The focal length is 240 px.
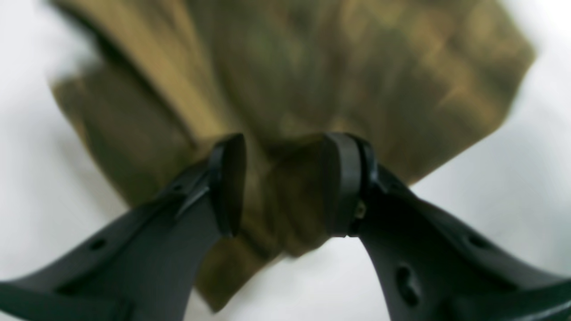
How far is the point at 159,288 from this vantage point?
0.211 feet

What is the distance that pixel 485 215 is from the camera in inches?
5.78

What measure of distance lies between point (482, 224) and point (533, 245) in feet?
0.12

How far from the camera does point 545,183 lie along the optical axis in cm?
14.8

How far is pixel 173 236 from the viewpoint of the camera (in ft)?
0.23

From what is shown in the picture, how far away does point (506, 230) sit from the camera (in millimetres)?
146

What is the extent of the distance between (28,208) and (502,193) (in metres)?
0.29

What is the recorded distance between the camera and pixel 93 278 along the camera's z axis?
0.154 ft

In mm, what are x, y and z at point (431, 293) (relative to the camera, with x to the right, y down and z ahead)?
(35, 33, 61)

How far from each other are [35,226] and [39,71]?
99 millimetres

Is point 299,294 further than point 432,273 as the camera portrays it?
Yes

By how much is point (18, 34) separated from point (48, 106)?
56 millimetres

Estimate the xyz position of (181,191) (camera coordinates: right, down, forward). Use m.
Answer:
(-0.036, 0.009, 0.080)

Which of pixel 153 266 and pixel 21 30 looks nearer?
pixel 153 266

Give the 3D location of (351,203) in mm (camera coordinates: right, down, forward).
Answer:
(21, 14, 85)

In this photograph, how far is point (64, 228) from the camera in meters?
0.14

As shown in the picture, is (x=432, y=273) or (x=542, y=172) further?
(x=542, y=172)

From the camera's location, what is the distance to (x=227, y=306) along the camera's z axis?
0.14 m

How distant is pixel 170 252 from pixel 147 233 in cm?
1.1

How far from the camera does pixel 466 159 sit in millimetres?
152

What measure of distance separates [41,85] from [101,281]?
7.00 inches
